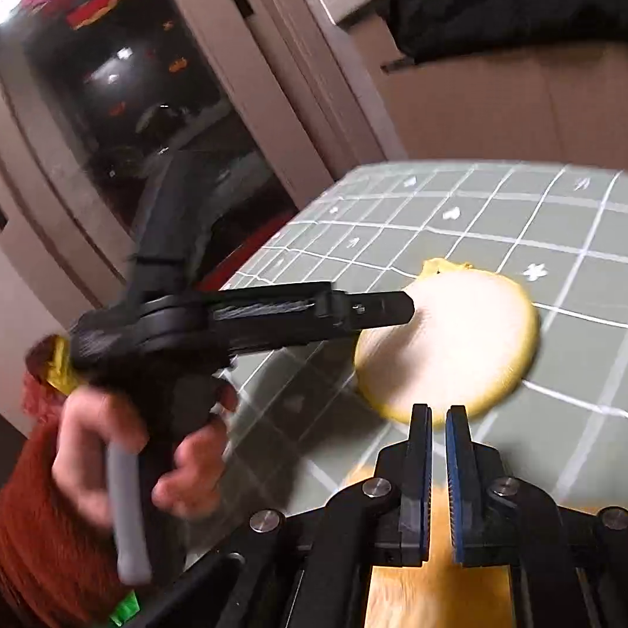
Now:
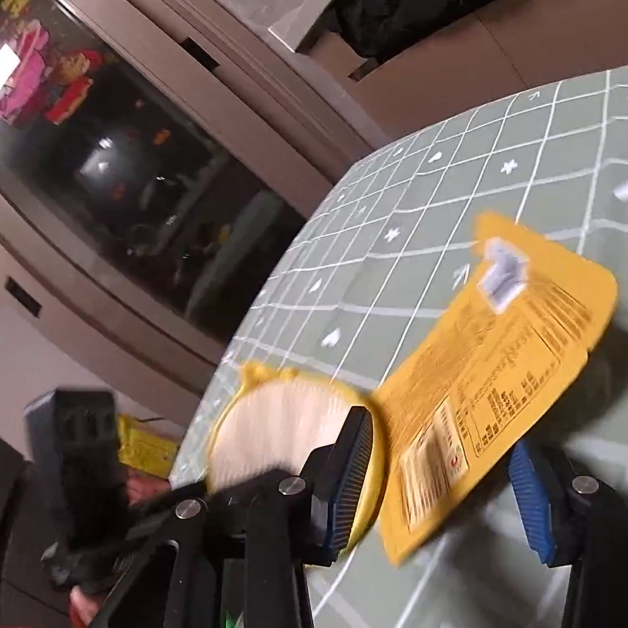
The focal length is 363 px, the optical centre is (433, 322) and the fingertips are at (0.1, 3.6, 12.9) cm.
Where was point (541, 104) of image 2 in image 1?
[587, 201]
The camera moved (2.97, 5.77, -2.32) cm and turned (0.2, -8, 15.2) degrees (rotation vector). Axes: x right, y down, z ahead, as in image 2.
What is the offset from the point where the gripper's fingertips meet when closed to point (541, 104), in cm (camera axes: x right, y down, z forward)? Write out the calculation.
Match in image 1: (587, 201)
Lens distortion: too large to triangulate
Depth by eye: about 24.7 cm
Right of the camera: about 8.8 cm
Down from the camera: about -17.8 cm
From the fingertips = (right, down, depth) - fingertips = (8.8, -17.8, 24.7) - (0.1, 3.6, 12.9) = (8.7, -21.4, 11.8) cm
Would closing now pinch that exact spot? no
